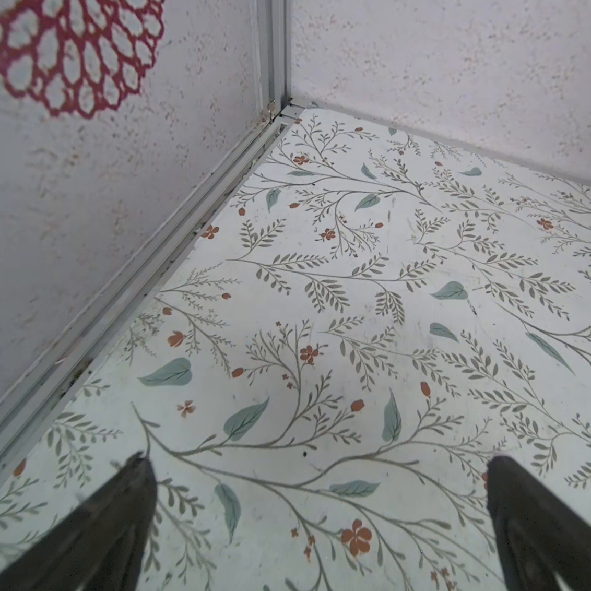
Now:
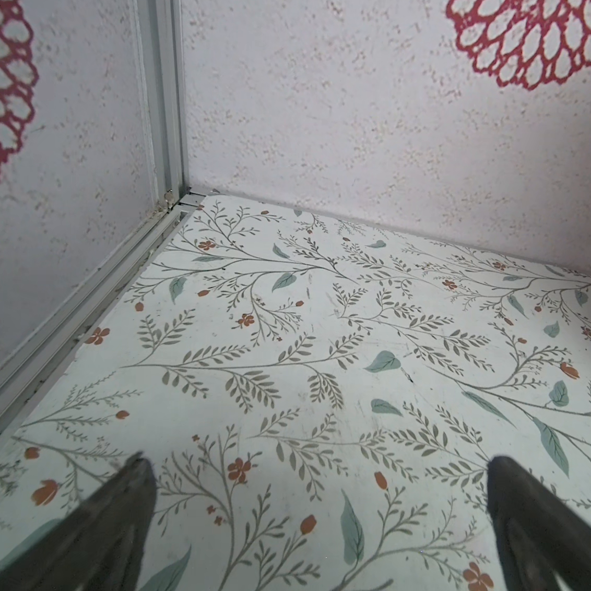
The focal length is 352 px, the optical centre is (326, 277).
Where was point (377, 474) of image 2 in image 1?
[423, 383]
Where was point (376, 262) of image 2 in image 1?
[465, 192]
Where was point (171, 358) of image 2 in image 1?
[264, 258]
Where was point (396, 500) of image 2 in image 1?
[435, 407]
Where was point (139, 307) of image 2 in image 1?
[242, 212]
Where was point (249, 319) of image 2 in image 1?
[331, 234]
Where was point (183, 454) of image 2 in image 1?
[268, 333]
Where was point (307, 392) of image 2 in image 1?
[373, 305]
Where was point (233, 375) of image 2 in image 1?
[312, 280]
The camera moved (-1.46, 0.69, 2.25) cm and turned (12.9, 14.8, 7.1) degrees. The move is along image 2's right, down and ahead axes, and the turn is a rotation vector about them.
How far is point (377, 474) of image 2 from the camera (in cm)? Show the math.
Match in image 1: (423, 383)
Lens distortion: small, but non-square pixels can throw off triangulation
Depth ~ 21.5 cm
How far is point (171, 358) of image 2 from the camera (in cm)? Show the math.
Match in image 1: (264, 258)
Lens distortion: small
Without the rotation = (264, 258) rotated by (-12.9, -14.8, -7.1) degrees = (164, 355)
Parallax in x = 164 - 171 = -7 px, too small to triangulate
Depth ~ 25.3 cm
